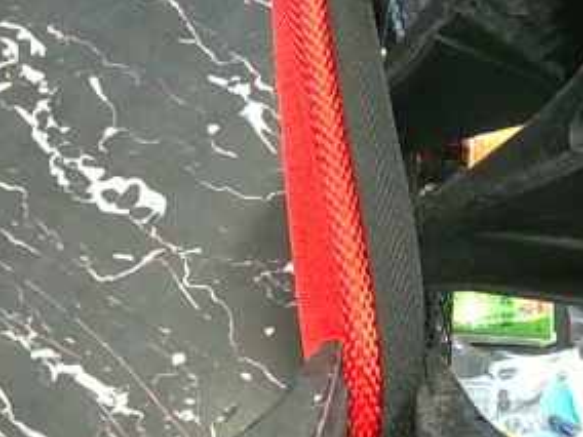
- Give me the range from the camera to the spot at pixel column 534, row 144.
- 15.2 centimetres
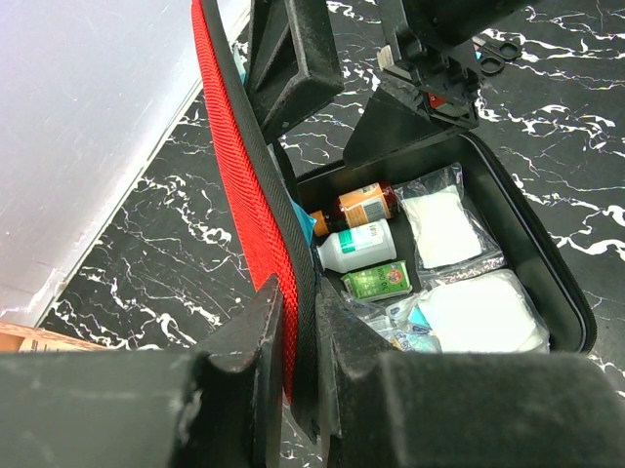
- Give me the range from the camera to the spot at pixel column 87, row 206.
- 56.6 centimetres
